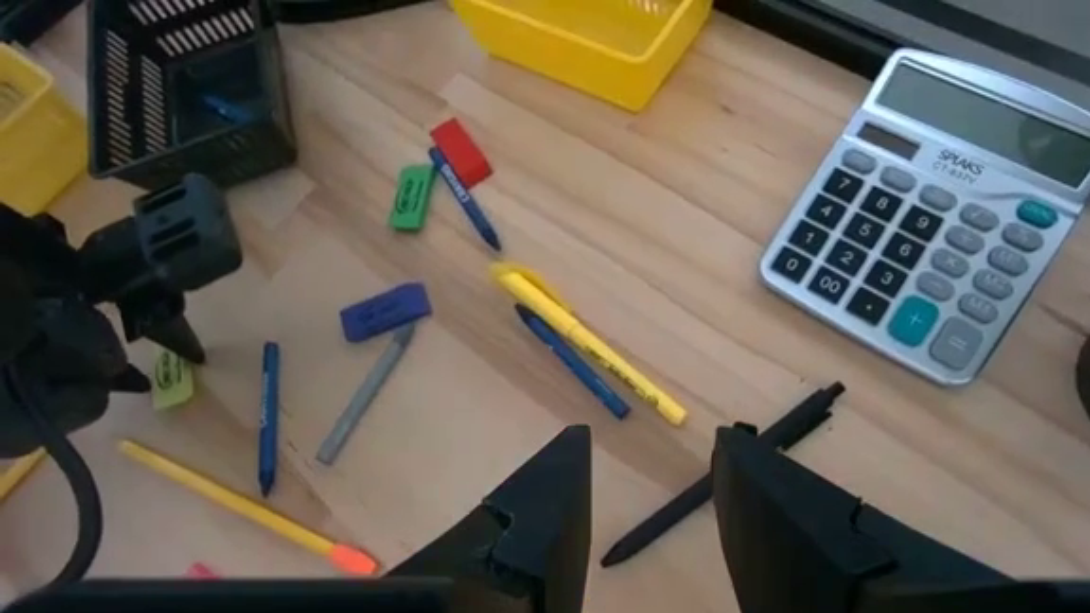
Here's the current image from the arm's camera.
Prompt: If the robot picked up the black pen @ (808, 415), would it need to carry it left or right to reach the pencil @ (354, 560)?
Response: left

Prompt: which way must the calculator @ (969, 161) travel sideways to end up centred in the photo?
Response: left

Prompt: Measured from the calculator @ (969, 161), is the black pen @ (808, 415) up or down in the camera frame?
Response: down

Prompt: if the fingers only open to 7.1 centimetres, is the calculator @ (969, 161) too wide for them? Answer yes or no.
Response: yes

Prompt: If the robot picked up the black pen @ (808, 415), which way would it have to carry it in the image to reach the pencil @ (354, 560), down or up?
Response: down

